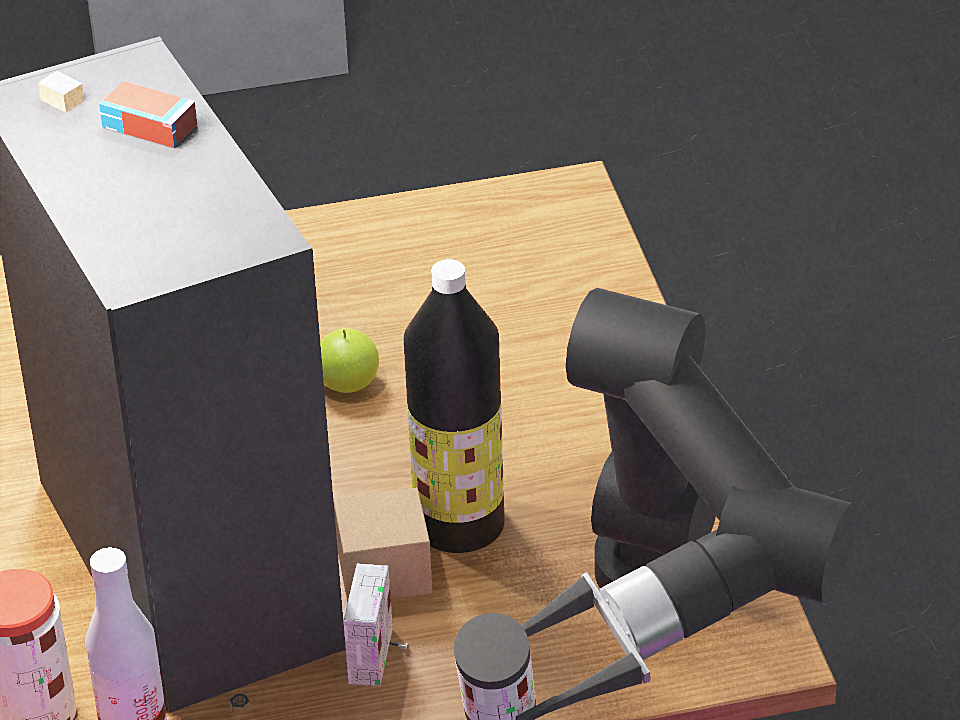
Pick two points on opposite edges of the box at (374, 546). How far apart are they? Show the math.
Actual size ≈ 8.4 cm
Edges: (338, 551), (428, 539)
Size in pixels = √((428 - 338)² + (551 - 539)²) = 91 px
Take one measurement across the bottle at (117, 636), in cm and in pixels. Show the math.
Actual size ≈ 5.9 cm
Edges: (85, 641), (153, 631)
Size in pixels = √((153 - 85)² + (641 - 631)²) = 69 px
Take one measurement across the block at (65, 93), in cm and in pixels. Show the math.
Actual size ≈ 4.0 cm
Edges: (40, 81), (81, 101)
Size in pixels = √((81 - 40)² + (101 - 81)²) = 46 px
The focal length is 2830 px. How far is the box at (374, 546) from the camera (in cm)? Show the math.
Distance = focal length · actual size / size in pixels = 2830 · 8.4 / 91 = 261.2 cm
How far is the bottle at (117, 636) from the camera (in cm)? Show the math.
Distance = focal length · actual size / size in pixels = 2830 · 5.9 / 69 = 242.0 cm
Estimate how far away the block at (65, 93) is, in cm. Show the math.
Distance = focal length · actual size / size in pixels = 2830 · 4.0 / 46 = 246.1 cm
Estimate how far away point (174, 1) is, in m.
4.475
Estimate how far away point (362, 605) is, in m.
2.551
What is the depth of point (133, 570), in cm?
250.2
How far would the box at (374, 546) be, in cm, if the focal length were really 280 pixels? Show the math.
Distance = focal length · actual size / size in pixels = 280 · 8.4 / 91 = 25.8 cm
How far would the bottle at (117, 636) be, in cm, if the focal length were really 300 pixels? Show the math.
Distance = focal length · actual size / size in pixels = 300 · 5.9 / 69 = 25.7 cm
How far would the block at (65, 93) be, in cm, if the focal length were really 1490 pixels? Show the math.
Distance = focal length · actual size / size in pixels = 1490 · 4.0 / 46 = 129.6 cm
